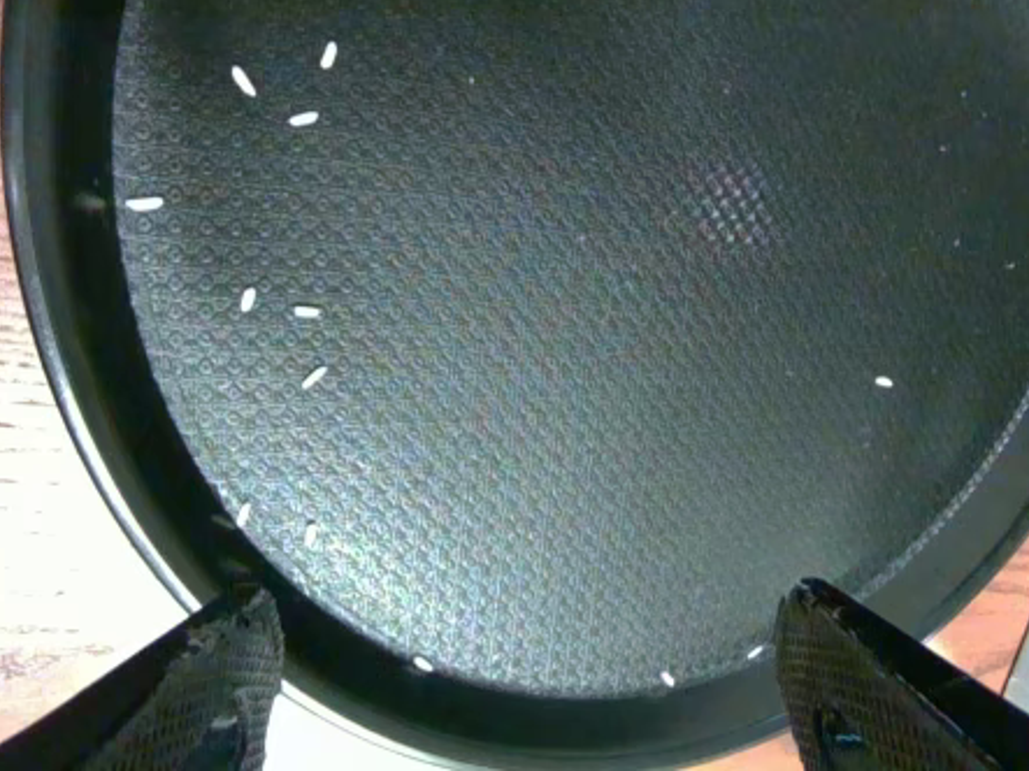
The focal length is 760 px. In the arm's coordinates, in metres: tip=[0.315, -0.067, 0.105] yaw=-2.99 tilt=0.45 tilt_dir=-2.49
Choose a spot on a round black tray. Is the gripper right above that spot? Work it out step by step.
Round black tray: pixel (87, 400)
Spot straight below the gripper: (361, 386)
Error right in the picture ≈ -0.059 m
Error up in the picture ≈ 0.008 m
Picture right, in the arm's axes = (cos(yaw), sin(yaw)) = (cos(-2.99), sin(-2.99)) = (-0.989, -0.151)
Picture up, in the arm's axes = (-sin(yaw), cos(yaw)) = (0.151, -0.989)
Move = error right × picture right + error up × picture up = -0.059 × (-0.989, -0.151) + 0.008 × (0.151, -0.989) = (0.060, 0.001) m
Target = tip + move = (0.315, -0.067) + (0.060, 0.001) = (0.375, -0.066) m
Length of the move = √(0.060² + 0.001²) = 0.060 m
Lined up (within 0.02 m)? 0.060 ≥ 0.02, so no
